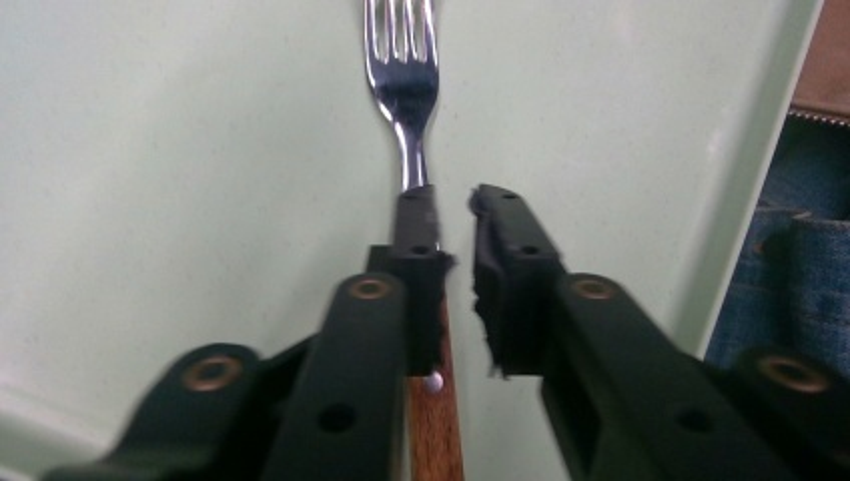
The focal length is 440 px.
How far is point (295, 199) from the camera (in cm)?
13.8
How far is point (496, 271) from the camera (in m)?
0.08
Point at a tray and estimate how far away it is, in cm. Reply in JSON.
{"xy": [199, 177], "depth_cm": 13.5}
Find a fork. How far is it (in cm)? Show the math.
Location: (401, 75)
Opposite edges: (375, 96), (436, 96)
Span in the image = 436 - 375 = 61 px
True span ≈ 2.0 cm
Depth = focal length × true span / span in the image = 440 × 2.0 / 61 = 14.4 cm
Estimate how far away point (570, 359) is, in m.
0.07
